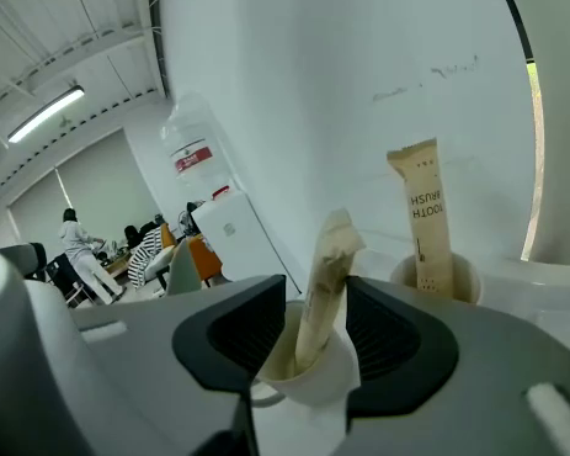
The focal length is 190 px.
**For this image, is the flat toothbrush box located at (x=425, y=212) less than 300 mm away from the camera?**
Yes.

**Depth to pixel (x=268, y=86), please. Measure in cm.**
It's about 29.6 cm away.

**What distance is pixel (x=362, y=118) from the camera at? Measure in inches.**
Around 7.3 in.

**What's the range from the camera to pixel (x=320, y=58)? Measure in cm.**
Maybe 17.3 cm.

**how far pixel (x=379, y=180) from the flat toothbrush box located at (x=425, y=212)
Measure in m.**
Best guess: 0.103 m.

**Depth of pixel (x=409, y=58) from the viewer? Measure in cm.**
It's about 9.9 cm away.

